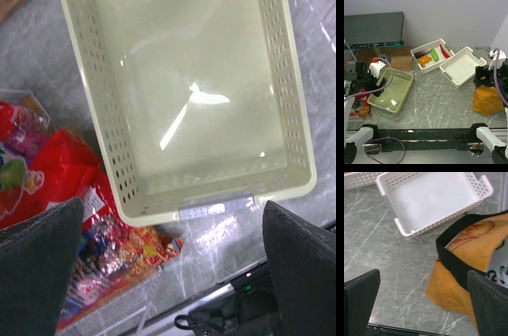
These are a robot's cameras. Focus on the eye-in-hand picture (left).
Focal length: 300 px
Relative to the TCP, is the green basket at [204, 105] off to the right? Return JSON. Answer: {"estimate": true}
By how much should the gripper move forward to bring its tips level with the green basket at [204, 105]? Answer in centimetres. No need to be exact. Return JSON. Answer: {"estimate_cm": 22}
